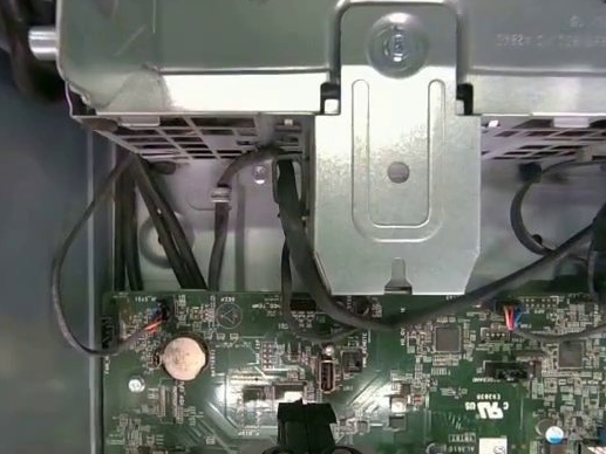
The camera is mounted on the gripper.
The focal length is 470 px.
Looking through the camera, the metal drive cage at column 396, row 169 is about 138 mm away.
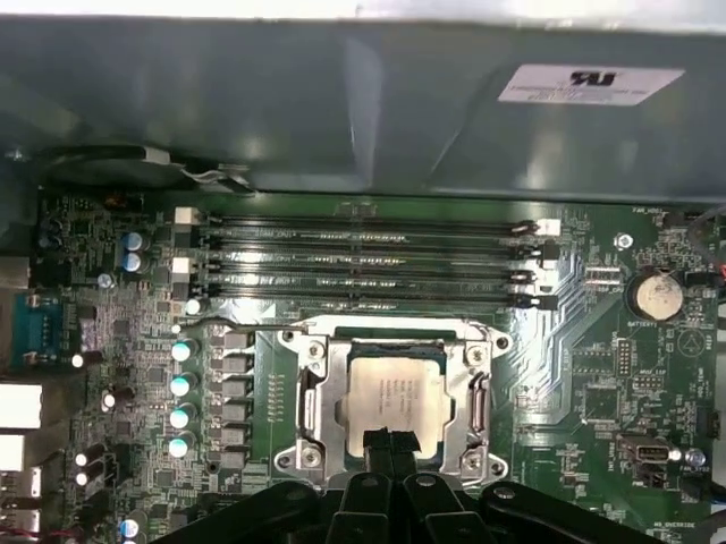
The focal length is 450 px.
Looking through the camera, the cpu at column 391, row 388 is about 193 mm away.
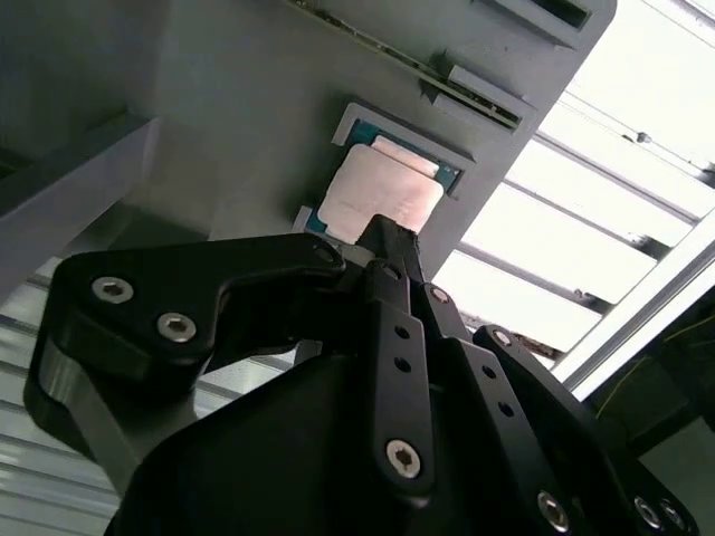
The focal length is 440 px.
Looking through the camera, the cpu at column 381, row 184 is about 180 mm away.
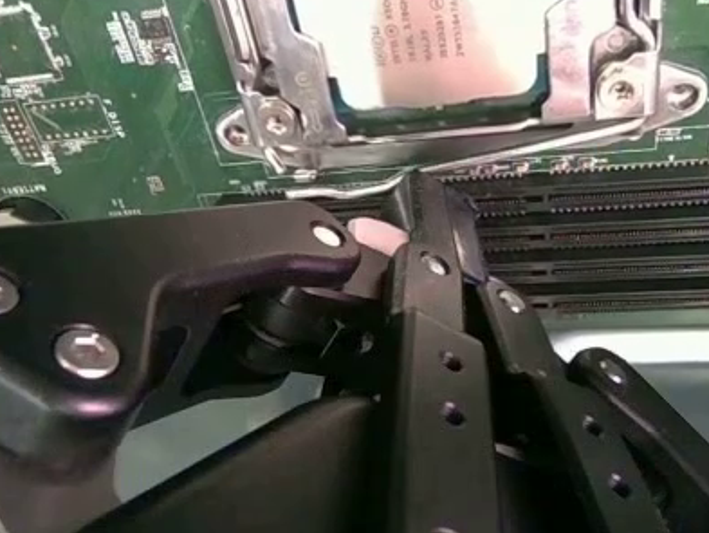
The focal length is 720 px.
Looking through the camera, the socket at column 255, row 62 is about 146 mm away.
